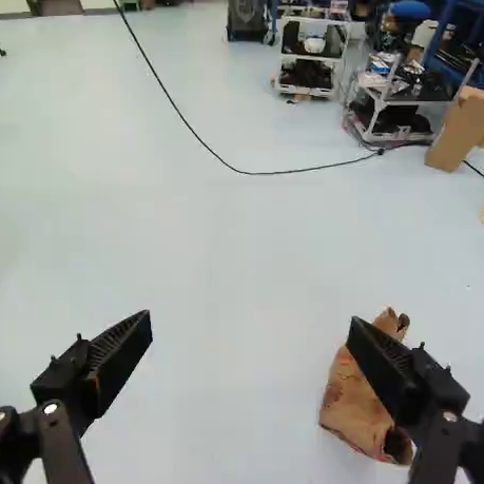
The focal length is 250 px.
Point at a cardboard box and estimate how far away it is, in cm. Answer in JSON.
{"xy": [475, 111], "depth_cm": 149.9}
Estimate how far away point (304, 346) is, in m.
0.994
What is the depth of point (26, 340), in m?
0.976
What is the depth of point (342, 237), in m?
1.349
